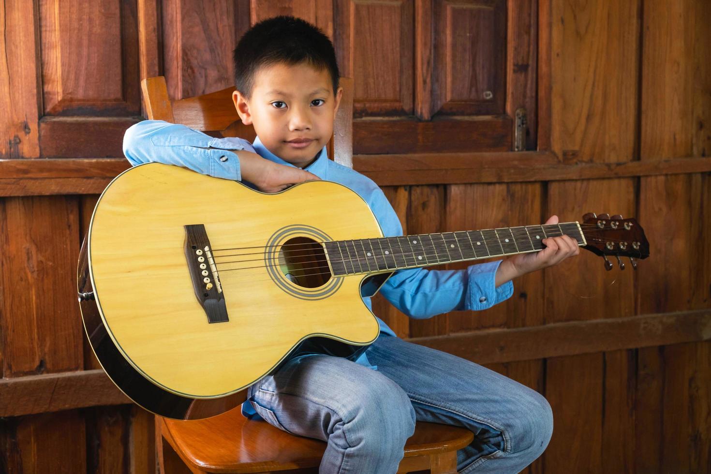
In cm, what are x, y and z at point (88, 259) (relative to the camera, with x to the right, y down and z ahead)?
(-46, 4, 123)

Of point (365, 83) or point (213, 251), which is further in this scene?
point (365, 83)

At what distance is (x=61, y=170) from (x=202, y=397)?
2.97 ft

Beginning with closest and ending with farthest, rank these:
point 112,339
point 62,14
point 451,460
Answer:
point 112,339 → point 451,460 → point 62,14

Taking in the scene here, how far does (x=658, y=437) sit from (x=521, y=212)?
1047mm

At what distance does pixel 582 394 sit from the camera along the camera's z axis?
8.34 ft

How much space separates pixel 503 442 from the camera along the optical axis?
1.46 m

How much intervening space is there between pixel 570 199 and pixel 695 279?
628 millimetres

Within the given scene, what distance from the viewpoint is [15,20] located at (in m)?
1.82

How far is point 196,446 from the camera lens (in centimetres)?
137

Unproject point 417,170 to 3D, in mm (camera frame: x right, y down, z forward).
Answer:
(190, -206, 2201)

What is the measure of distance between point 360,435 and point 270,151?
2.32ft

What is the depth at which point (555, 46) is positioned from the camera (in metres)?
2.35

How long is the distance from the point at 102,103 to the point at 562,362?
1.72 metres

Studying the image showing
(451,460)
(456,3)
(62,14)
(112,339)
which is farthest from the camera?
(456,3)

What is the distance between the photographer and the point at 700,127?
2576mm

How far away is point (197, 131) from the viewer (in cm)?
154

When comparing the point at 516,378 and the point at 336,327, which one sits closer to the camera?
the point at 336,327

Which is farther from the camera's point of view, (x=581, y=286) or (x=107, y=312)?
(x=581, y=286)

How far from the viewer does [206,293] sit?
1275 millimetres

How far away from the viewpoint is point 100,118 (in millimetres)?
1927

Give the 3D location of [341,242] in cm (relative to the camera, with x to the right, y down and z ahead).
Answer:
(-3, 1, 144)

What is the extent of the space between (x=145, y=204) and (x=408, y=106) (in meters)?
1.15
